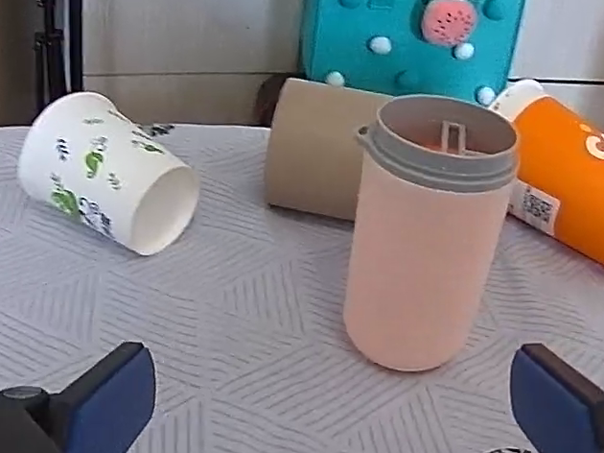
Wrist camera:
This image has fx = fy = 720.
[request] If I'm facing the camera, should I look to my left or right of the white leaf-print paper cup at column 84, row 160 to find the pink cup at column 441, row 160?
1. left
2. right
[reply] 1.
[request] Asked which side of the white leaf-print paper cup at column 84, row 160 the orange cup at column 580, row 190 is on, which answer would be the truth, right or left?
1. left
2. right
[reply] 2.
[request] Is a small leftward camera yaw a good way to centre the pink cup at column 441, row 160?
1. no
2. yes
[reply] 1.
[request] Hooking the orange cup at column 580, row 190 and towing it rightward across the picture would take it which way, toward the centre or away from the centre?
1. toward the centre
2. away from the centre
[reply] 2.
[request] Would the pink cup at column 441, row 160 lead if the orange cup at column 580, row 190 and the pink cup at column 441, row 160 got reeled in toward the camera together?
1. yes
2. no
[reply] 1.
